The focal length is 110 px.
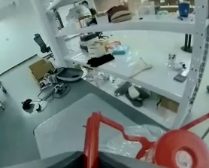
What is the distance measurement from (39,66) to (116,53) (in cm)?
195.1

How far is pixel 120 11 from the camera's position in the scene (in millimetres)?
758

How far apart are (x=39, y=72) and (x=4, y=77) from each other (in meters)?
3.272

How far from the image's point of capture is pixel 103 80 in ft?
5.461

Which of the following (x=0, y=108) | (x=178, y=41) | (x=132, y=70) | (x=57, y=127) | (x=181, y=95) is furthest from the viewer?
(x=178, y=41)

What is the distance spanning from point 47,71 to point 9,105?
98.0 cm

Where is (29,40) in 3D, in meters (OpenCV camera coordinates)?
(-3.449, -2.133, 4.606)

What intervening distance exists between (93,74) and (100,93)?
0.622 m

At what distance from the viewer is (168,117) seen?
3.374ft

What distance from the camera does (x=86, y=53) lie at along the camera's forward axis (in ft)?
5.730

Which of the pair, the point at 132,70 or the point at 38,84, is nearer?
the point at 132,70

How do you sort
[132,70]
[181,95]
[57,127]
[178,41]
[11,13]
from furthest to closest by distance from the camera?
1. [11,13]
2. [178,41]
3. [132,70]
4. [57,127]
5. [181,95]

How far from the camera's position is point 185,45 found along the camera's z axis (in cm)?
244.7

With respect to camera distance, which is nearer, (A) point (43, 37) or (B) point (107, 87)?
(B) point (107, 87)

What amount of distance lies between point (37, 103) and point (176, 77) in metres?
1.700

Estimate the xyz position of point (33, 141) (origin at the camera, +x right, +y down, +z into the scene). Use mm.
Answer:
(-715, 581, 924)

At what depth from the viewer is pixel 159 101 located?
116.3 centimetres

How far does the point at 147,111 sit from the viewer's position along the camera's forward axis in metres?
1.122

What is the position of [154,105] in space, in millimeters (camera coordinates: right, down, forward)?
(538, 215, 1174)

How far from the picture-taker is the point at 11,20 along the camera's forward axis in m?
3.773

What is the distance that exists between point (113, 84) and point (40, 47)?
4.006 metres

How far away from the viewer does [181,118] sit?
71.9cm

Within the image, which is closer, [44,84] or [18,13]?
[44,84]
